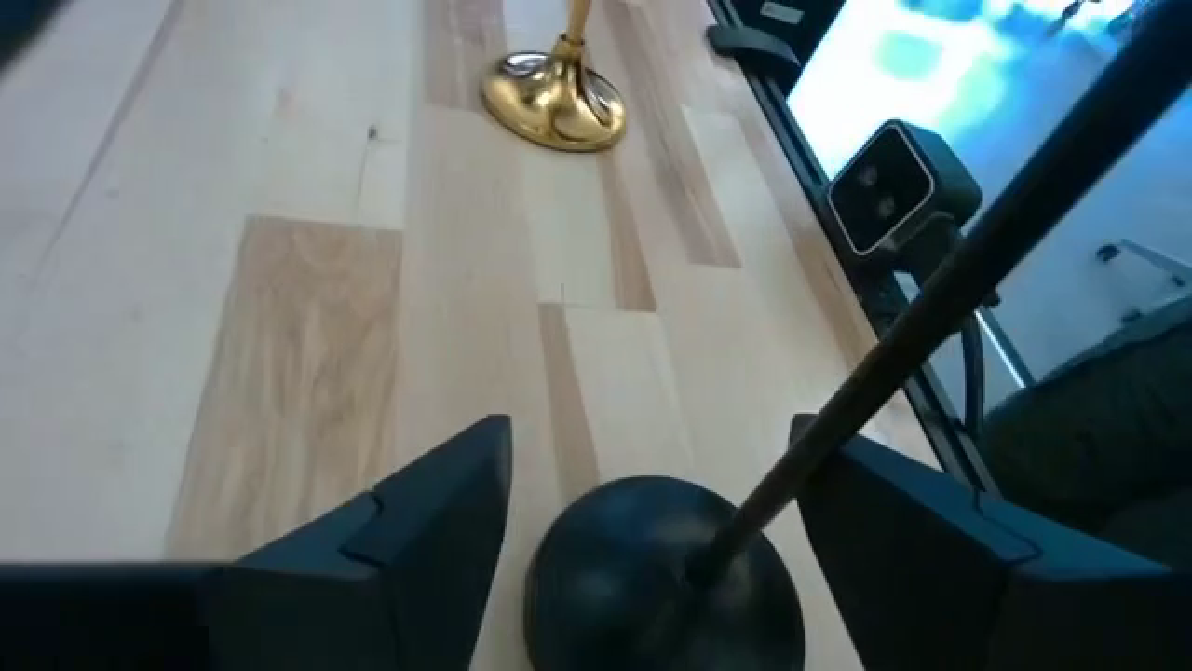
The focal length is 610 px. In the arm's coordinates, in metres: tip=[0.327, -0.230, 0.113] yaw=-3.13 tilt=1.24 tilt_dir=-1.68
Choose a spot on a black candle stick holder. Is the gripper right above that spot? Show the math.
Black candle stick holder: pixel (662, 571)
Spot straight below the gripper: (545, 614)
Offset right in the image ~ 0.026 m
Offset up in the image ~ 0.009 m
Image right, in the arm's axes = (cos(yaw), sin(yaw)) = (cos(-3.13), sin(-3.13)) = (-1.000, -0.012)
Image up, in the arm's axes = (-sin(yaw), cos(yaw)) = (0.012, -1.000)
Move = offset right * image right + offset up * image up = 0.026 * (-1.000, -0.012) + 0.009 * (0.012, -1.000) = (-0.026, -0.009) m
Target = tip + move = (0.327, -0.230) + (-0.026, -0.009) = (0.301, -0.239) m
Distance to move = sqrt((-0.026)**2 + (-0.009)**2) = 0.028 m
Lined up (within 0.02 m)? 0.028 >= 0.02, so no
